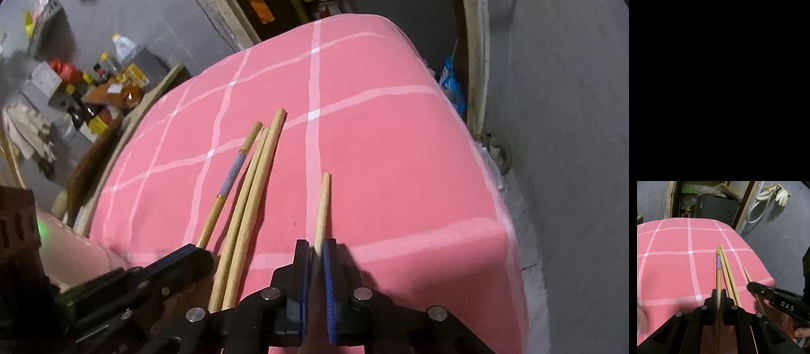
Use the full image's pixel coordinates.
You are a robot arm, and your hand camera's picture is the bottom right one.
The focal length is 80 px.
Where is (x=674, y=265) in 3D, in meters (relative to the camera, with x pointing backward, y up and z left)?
(-0.132, 0.004, 0.091)

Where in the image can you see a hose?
(768, 202)

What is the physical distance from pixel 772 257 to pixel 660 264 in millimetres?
760

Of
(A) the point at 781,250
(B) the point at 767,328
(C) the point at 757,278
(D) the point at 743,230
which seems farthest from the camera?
(D) the point at 743,230

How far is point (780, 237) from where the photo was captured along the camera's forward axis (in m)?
0.526

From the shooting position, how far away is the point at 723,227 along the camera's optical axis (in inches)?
11.48

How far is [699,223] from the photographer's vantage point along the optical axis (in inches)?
10.18

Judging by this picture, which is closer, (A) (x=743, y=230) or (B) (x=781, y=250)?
(B) (x=781, y=250)

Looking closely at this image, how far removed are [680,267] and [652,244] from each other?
10.6 cm

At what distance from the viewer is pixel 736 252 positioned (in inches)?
8.37

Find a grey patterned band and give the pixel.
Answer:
(718, 263)

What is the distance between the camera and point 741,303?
12.7 cm

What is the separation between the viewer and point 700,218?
2.939 feet

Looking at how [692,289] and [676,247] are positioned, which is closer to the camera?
[692,289]

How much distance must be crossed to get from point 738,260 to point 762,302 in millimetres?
111

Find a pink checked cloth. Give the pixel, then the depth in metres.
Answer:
[664, 267], 0.121 metres

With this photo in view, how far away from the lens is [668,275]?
0.116m

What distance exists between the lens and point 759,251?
76.6cm

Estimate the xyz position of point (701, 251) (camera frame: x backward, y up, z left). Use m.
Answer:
(-0.178, 0.038, 0.049)

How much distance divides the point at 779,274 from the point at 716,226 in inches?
24.62
